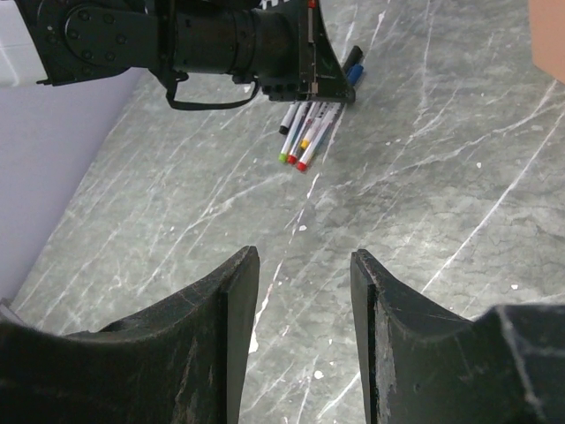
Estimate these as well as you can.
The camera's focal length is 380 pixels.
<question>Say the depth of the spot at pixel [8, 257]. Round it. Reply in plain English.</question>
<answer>Along the camera's viewing axis, the spot at pixel [8, 257] is 0.68 m out.</answer>
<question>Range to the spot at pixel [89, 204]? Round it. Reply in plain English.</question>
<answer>The distance between the lens and the spot at pixel [89, 204] is 0.67 m.</answer>
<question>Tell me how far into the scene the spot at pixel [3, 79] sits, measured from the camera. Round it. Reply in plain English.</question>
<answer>The picture puts the spot at pixel [3, 79] at a depth of 0.25 m.</answer>
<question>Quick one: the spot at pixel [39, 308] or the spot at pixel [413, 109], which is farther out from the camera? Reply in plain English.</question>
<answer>Between the spot at pixel [413, 109] and the spot at pixel [39, 308], the object deeper in the scene is the spot at pixel [39, 308].</answer>
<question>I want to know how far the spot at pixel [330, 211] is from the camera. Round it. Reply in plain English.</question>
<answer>The estimated depth of the spot at pixel [330, 211] from the camera is 0.38 m.</answer>
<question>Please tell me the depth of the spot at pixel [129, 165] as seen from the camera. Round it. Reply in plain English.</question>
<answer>The picture puts the spot at pixel [129, 165] at a depth of 0.65 m.</answer>
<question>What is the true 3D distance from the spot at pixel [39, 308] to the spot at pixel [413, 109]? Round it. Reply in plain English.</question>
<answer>A string stretched from the spot at pixel [39, 308] to the spot at pixel [413, 109] would measure 0.62 m.</answer>
